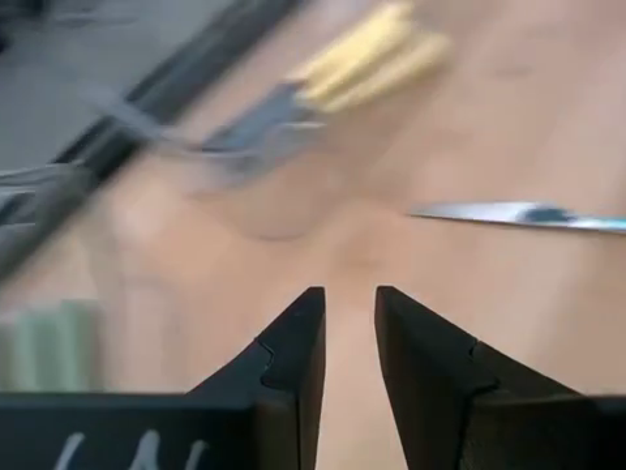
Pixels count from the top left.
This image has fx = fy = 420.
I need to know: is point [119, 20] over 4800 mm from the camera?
no
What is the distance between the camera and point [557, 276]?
24.4 cm or so.
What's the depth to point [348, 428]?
The camera is 22.1 cm from point [348, 428].
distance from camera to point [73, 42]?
199.6 cm or so.
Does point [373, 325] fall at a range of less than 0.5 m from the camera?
yes
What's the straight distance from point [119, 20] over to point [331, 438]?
I'd say 234.7 cm.
